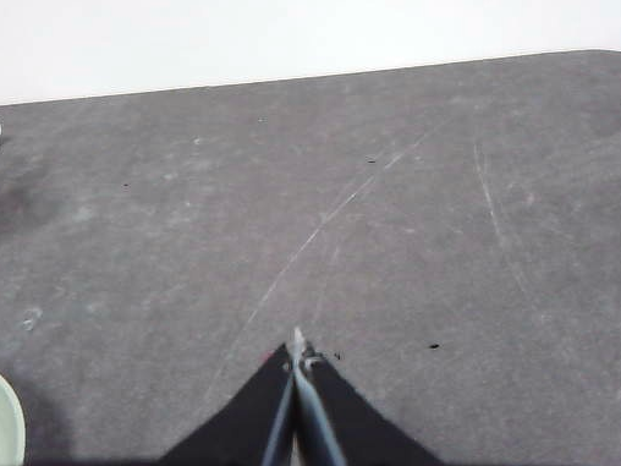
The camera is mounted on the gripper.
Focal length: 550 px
What's the range from the camera to pixel (x=472, y=405) (cm)?
Answer: 26.5cm.
Estimate how far from the lens pixel (x=207, y=198) is. [cm]
Answer: 47.0cm.
How far into the scene is pixel (x=281, y=49), counting from the camera (cm)?
Answer: 72.5cm.
Pixel (x=237, y=349) vs pixel (x=504, y=464): how much deeper into the scene is the first (cm)?
Answer: 7.2cm.
From the camera's point of view, which is nearer: pixel (x=405, y=317) or pixel (x=597, y=228)?
Answer: Pixel (x=405, y=317).
Distance between pixel (x=504, y=464) and pixel (x=237, y=349) please
[cm]
Answer: 14.8cm.
